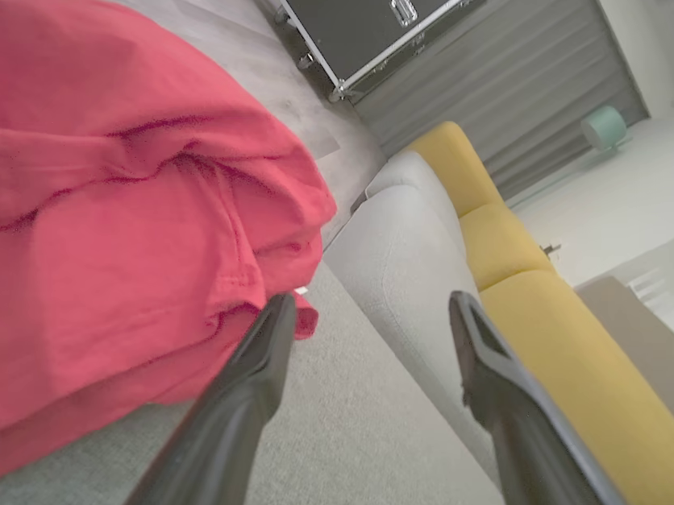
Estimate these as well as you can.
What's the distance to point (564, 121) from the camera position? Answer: approximately 319.0 cm
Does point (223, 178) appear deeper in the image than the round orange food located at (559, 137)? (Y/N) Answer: no round orange food in view
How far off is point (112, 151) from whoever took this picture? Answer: approximately 15.2 cm
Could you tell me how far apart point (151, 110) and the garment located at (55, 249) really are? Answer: approximately 5.9 cm
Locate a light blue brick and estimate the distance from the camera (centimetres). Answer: no light blue brick visible
